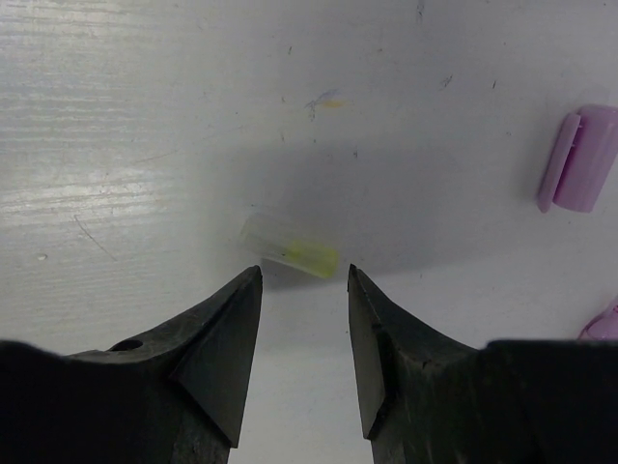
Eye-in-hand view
### Can you tell me the distance from the gripper's fingers to the purple cap @ 584,152?
a. 4.7 inches
b. 7.8 inches
c. 2.8 inches
a. 4.7 inches

